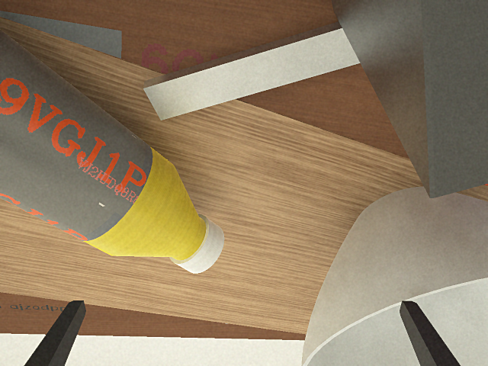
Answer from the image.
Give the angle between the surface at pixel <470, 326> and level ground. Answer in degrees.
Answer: 60
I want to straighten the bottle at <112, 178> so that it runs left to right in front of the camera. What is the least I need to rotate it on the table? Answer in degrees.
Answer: 53
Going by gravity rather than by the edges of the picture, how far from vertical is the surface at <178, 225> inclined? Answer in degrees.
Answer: 36
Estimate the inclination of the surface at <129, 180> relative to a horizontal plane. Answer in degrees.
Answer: 58
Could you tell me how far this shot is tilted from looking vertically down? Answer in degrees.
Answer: 46
